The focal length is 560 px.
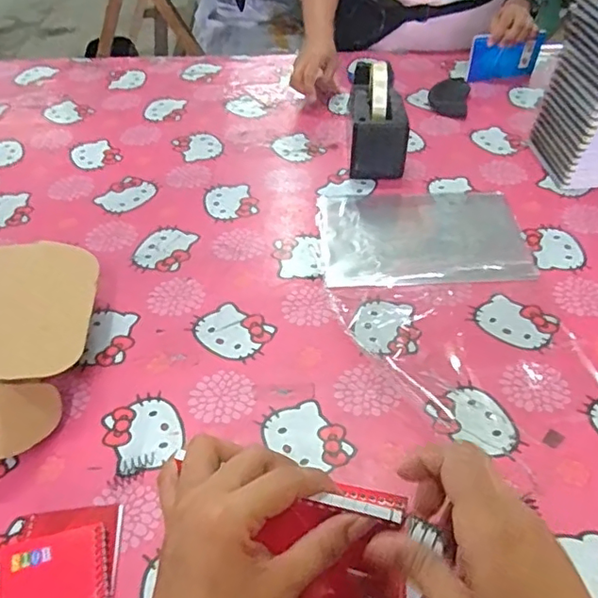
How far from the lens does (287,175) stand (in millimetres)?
839

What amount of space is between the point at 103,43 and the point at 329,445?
195.3 cm

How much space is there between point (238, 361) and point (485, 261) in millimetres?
334

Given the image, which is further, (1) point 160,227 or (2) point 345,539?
(1) point 160,227

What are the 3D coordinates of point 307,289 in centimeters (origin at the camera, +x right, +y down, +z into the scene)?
(1.1, -1.2, 67.4)

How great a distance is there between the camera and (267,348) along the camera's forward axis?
61.8 cm

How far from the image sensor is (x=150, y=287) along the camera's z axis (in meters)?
0.69

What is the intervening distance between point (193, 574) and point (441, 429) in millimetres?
339

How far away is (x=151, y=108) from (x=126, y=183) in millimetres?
226

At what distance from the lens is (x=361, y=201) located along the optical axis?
797mm

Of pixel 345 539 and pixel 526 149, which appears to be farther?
pixel 526 149

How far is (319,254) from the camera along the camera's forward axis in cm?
71.9

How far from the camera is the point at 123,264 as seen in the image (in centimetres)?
70.7

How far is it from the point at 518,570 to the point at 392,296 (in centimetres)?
43.7

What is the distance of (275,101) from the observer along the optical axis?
3.310ft

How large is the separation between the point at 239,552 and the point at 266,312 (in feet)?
1.32

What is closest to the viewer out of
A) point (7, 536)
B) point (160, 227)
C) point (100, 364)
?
point (7, 536)

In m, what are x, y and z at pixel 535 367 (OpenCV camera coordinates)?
(0.250, 0.072, 0.594)

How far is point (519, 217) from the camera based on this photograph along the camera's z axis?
0.76 m

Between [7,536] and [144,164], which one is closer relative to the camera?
[7,536]

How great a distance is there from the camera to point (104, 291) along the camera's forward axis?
67.1 centimetres

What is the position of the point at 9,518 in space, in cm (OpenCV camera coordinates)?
(-25.4, 19.3, 49.2)

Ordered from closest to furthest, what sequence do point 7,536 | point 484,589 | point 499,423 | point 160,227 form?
point 484,589 < point 7,536 < point 499,423 < point 160,227
